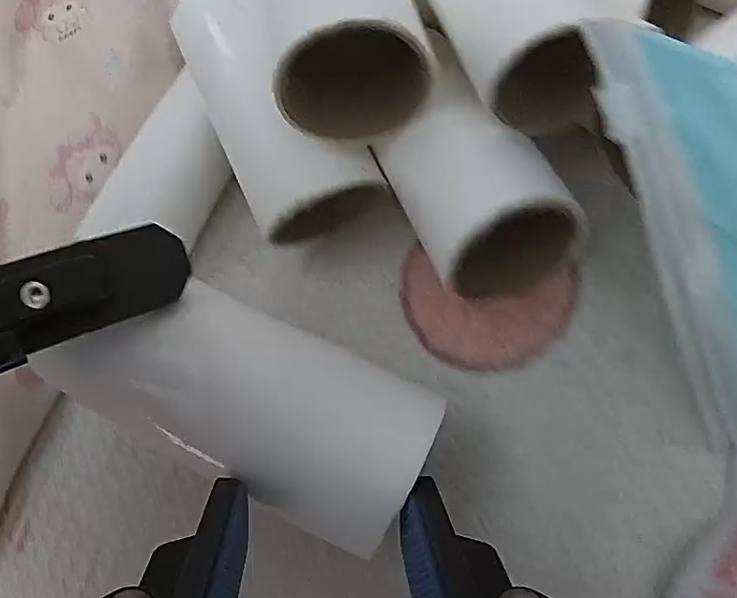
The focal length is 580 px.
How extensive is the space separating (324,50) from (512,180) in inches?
2.54

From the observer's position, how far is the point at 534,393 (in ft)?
0.496

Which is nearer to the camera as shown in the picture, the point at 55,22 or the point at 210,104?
the point at 210,104

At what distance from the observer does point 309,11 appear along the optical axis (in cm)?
13.3

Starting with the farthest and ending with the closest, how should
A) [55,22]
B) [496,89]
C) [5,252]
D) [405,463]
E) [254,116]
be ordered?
[55,22] > [5,252] > [254,116] > [496,89] > [405,463]

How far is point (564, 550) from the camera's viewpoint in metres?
0.128

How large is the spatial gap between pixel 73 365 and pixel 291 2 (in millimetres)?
110

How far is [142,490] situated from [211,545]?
104mm

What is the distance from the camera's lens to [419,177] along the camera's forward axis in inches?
6.14

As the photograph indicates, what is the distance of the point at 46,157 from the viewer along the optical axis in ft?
0.687

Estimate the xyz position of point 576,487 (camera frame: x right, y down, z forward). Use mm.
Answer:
(54, 47, 135)

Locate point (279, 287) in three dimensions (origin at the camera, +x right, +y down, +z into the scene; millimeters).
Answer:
(-30, -4, 197)

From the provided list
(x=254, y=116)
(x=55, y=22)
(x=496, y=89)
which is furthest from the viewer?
(x=55, y=22)

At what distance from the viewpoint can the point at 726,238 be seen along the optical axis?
0.333 feet

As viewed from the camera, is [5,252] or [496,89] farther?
[5,252]

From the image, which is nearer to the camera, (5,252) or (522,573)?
(522,573)

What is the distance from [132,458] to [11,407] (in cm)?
5.7

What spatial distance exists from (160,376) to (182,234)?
3.78 inches

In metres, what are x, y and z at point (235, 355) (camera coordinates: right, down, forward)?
(-0.028, 0.012, 0.120)

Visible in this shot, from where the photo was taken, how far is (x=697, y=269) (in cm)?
10.8

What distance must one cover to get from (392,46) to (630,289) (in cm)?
9.5

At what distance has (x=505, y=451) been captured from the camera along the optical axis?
0.146 m

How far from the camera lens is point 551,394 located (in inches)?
5.88
